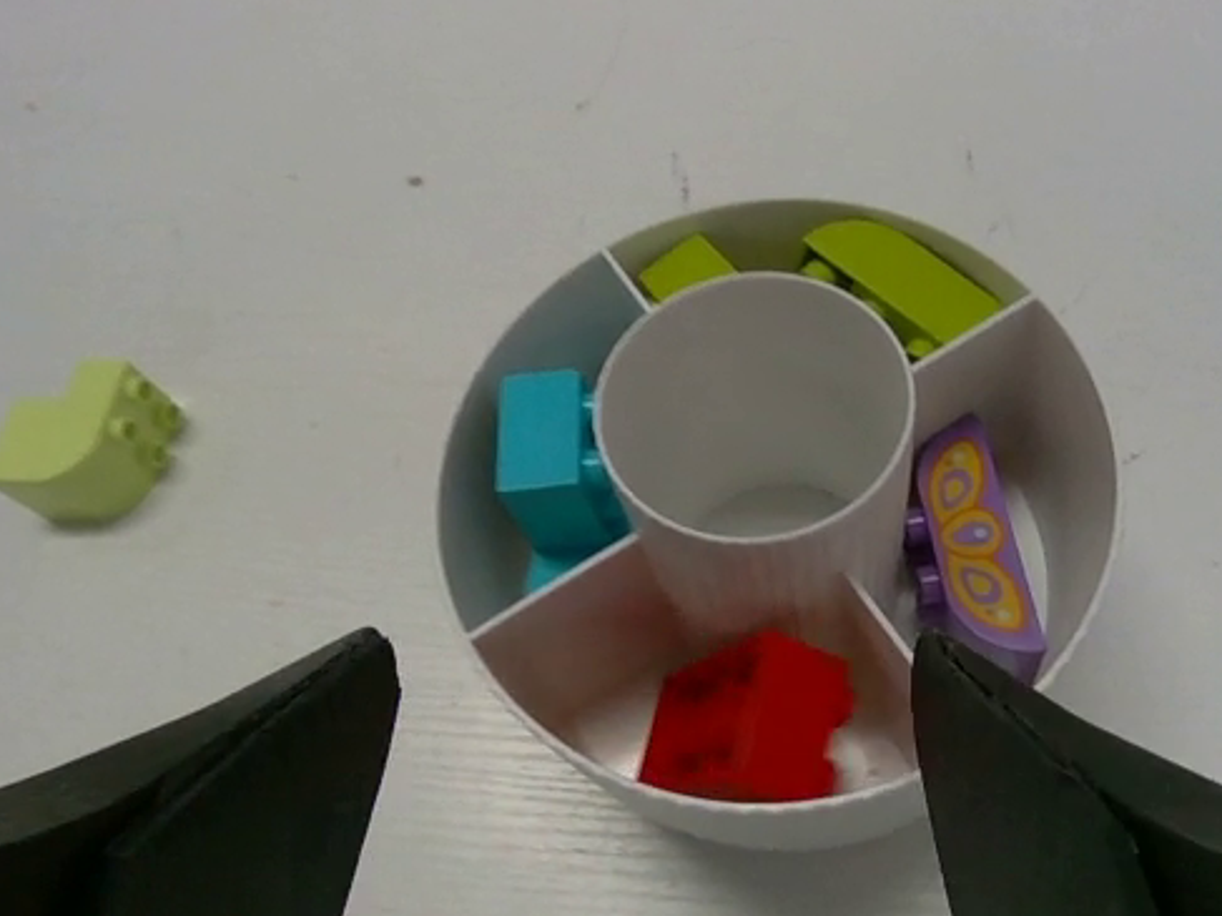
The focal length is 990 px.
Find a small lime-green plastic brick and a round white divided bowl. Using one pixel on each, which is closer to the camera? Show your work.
Small lime-green plastic brick: pixel (81, 455), depth ≈ 32.2 cm
Round white divided bowl: pixel (756, 407), depth ≈ 22.9 cm
Depths: 22.9 < 32.2
Closer: round white divided bowl
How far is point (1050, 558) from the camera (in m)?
0.24
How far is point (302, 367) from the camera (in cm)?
36.3
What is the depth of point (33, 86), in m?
0.45
